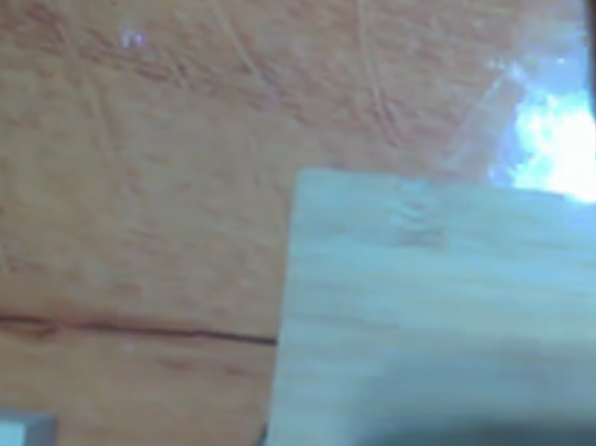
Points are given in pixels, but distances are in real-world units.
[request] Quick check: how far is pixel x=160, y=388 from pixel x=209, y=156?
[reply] 2.2 inches
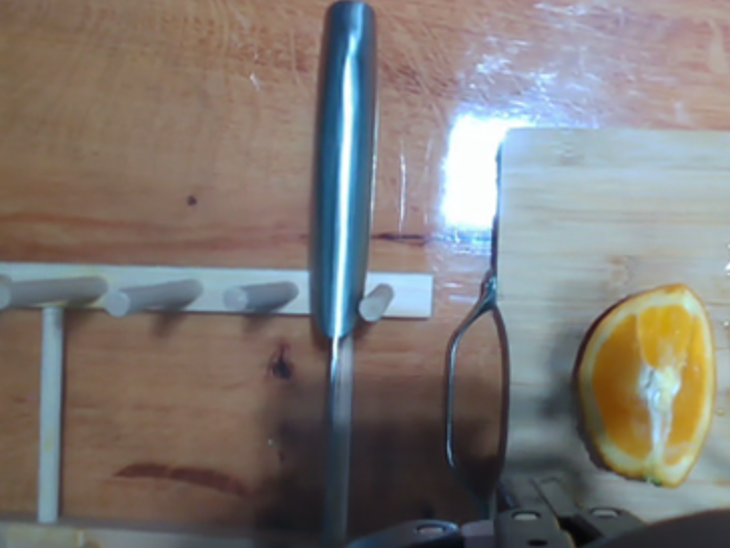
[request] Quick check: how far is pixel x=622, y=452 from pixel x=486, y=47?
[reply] 7.3 inches
